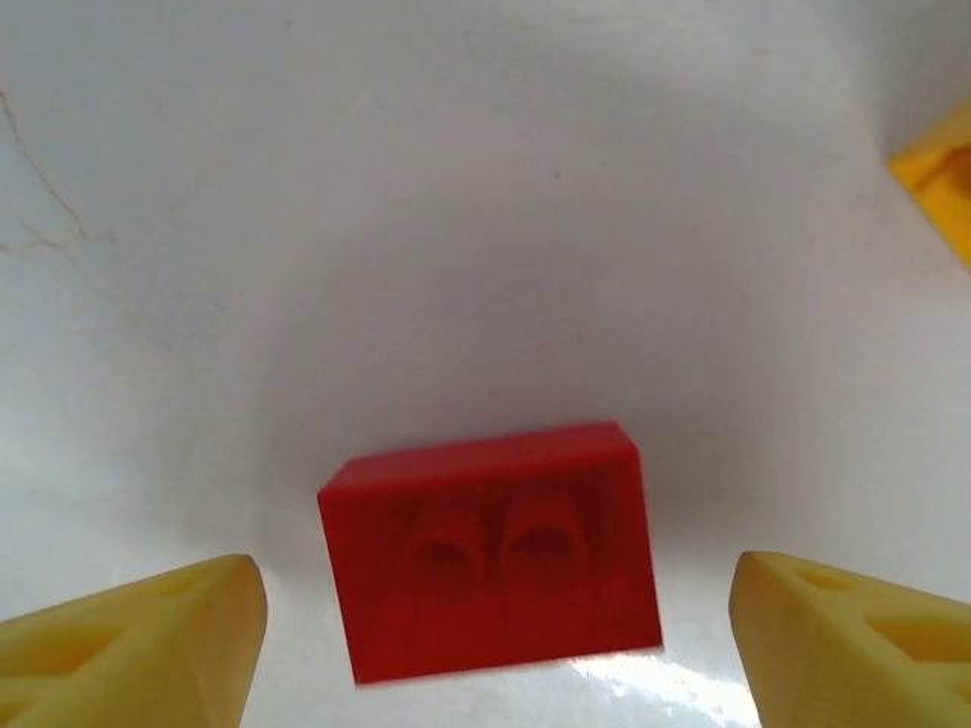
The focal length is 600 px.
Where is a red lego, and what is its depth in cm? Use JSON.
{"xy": [487, 552], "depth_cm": 8.9}
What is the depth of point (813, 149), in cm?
10.2
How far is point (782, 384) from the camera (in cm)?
10.7
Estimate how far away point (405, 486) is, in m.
0.087
